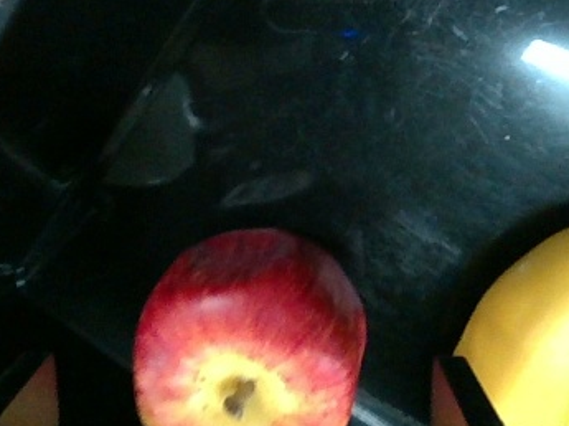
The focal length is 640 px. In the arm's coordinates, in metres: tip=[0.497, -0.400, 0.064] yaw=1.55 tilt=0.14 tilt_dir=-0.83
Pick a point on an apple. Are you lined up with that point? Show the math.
Apple: pixel (251, 334)
Going straight down, the gripper lands at: (246, 383)
Offset right in the picture ≈ 0.002 m
Offset up in the picture ≈ 0.014 m
Picture right, in the arm's axes = (cos(yaw), sin(yaw)) = (cos(1.55), sin(1.55)) = (0.021, 1.000)
Picture up, in the arm's axes = (-sin(yaw), cos(yaw)) = (-1.000, 0.021)
Move = offset right × picture right + offset up × picture up = 0.002 × (0.021, 1.000) + 0.014 × (-1.000, 0.021) = (-0.014, 0.002) m
New position = tip + move = (0.497, -0.400) + (-0.014, 0.002) = (0.483, -0.398) m
Distance to move = √((-0.014)² + 0.002²) = 0.014 m
Lined up (within 0.02 m)? 0.014 < 0.02, so yes
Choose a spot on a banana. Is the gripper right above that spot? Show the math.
Banana: pixel (559, 317)
Going straight down, the gripper lands at: (246, 383)
Offset right in the picture ≈ 0.089 m
Offset up in the picture ≈ 0.007 m
Picture right, in the arm's axes = (cos(yaw), sin(yaw)) = (cos(1.55), sin(1.55)) = (0.021, 1.000)
Picture up, in the arm's axes = (-sin(yaw), cos(yaw)) = (-1.000, 0.021)
Move = offset right × picture right + offset up × picture up = 0.089 × (0.021, 1.000) + 0.007 × (-1.000, 0.021) = (-0.005, 0.089) m
New position = tip + move = (0.497, -0.400) + (-0.005, 0.089) = (0.492, -0.311) m
Distance to move = √((-0.005)² + 0.089²) = 0.089 m
Lined up (within 0.02 m)? 0.089 ≥ 0.02, so no
